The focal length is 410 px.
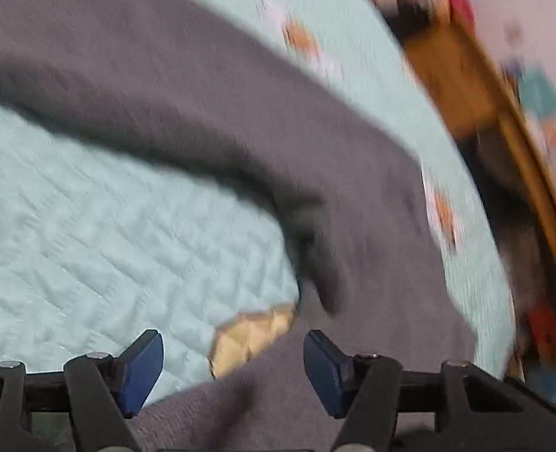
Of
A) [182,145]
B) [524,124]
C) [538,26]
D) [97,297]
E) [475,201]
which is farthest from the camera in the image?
[538,26]

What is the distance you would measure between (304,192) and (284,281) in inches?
2.13

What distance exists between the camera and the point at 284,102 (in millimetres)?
317

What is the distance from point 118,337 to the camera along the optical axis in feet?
0.488

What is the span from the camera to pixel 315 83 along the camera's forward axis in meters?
0.379

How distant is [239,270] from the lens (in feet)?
0.706

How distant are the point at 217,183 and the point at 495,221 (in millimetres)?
1644

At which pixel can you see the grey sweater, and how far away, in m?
[377, 220], 0.339 m

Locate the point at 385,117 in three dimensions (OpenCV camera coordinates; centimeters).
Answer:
(15.4, -15.4, 55.2)

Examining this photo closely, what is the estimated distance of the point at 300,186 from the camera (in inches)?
9.52

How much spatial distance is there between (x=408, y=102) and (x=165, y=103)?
0.614 m

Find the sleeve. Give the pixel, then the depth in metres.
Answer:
[78,34], 0.184 metres

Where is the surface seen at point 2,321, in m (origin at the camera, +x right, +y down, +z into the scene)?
(-0.096, 0.033, 0.116)

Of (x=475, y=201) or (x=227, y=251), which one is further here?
(x=475, y=201)

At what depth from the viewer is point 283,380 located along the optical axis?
189 millimetres

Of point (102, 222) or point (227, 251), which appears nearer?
point (102, 222)

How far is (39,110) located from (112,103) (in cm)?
3.8

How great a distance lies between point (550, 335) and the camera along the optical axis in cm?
140.9

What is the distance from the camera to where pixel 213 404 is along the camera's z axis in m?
0.160
